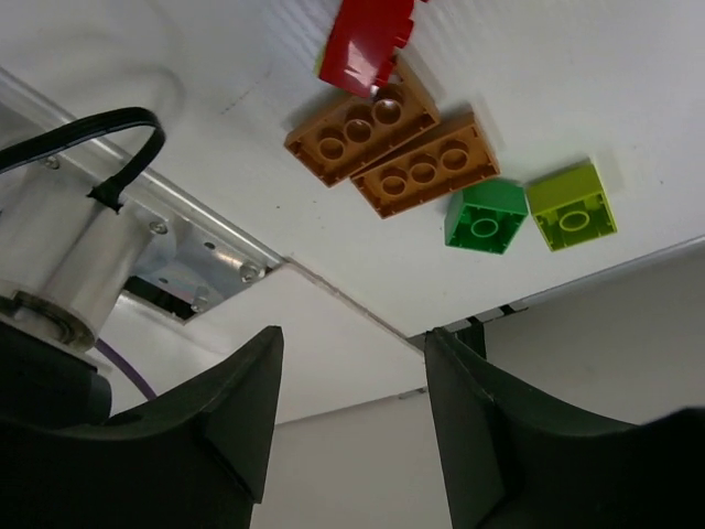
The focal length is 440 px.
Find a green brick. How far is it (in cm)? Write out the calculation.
Pixel: (485, 215)
Edge pixels: (447, 208), (523, 220)
Apparent size = √((523 - 447)² + (220 - 208)²) = 77 px
True size ≈ 3.7 cm
Depth = focal length · true size / apparent size = 440 · 3.7 / 77 = 21.1 cm
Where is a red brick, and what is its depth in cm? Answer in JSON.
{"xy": [369, 45], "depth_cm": 14.0}
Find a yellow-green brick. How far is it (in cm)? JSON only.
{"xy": [570, 205], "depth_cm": 20.2}
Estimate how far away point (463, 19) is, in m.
0.158
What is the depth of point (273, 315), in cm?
32.6
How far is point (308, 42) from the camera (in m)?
0.171
